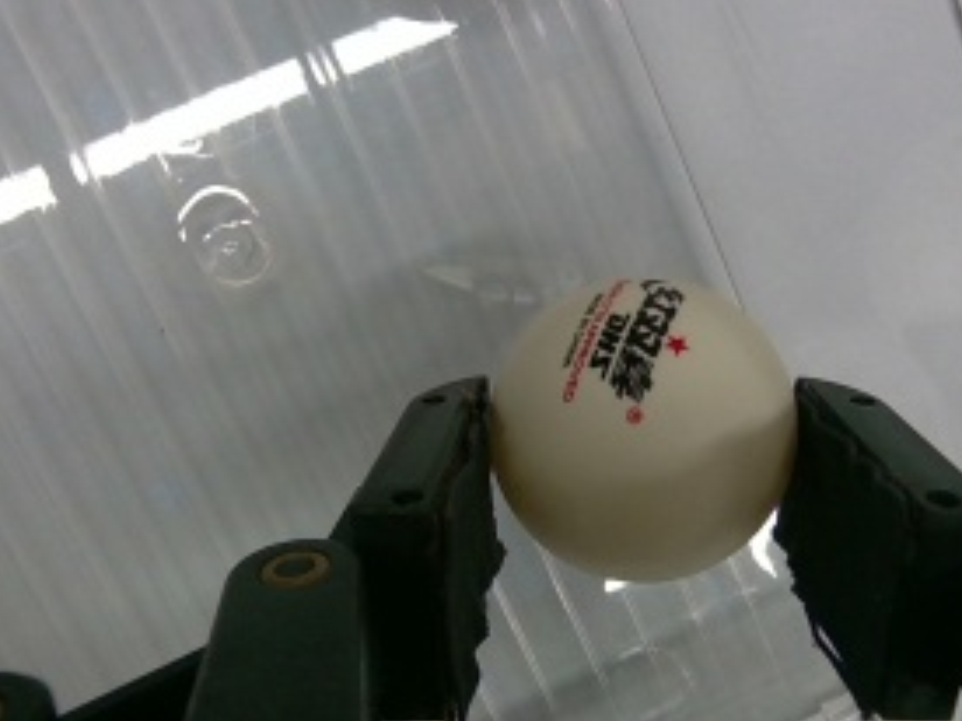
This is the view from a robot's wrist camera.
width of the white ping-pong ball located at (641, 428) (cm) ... 3.8
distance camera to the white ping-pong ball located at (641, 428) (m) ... 0.089
